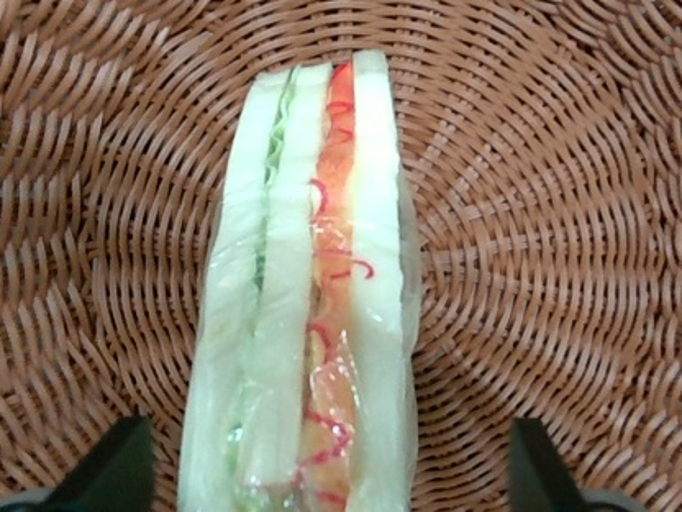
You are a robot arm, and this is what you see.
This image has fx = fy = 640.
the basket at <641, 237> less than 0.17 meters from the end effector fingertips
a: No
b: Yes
b

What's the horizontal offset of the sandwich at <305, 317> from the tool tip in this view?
0.005 meters left

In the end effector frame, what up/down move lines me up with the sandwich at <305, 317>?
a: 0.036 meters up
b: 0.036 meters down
a

